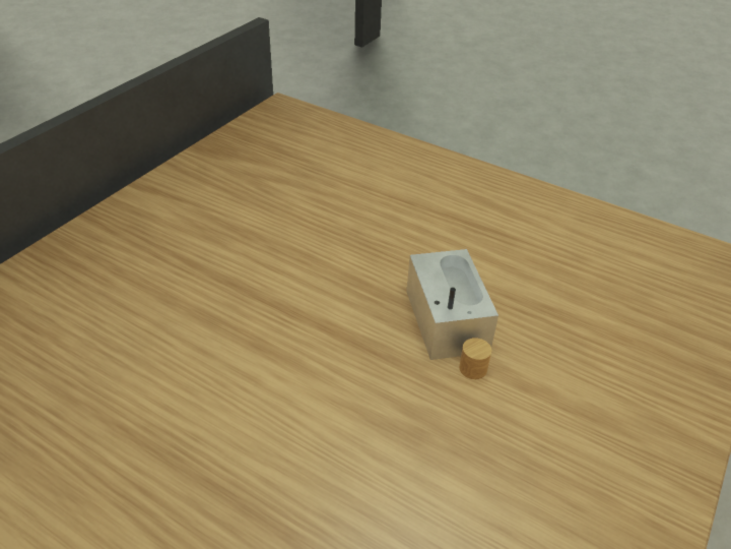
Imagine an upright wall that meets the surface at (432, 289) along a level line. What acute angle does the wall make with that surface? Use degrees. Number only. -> 90
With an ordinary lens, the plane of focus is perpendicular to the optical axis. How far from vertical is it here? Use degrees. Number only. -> 41
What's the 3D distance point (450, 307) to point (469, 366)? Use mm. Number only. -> 63
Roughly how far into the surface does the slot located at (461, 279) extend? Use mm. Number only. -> 18
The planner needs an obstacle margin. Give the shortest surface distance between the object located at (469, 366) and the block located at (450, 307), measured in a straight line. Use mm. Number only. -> 4
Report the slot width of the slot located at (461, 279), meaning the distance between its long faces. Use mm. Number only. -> 32
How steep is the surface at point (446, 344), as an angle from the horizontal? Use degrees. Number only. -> 90
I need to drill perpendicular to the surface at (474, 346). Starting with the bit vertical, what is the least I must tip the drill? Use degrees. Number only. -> 0
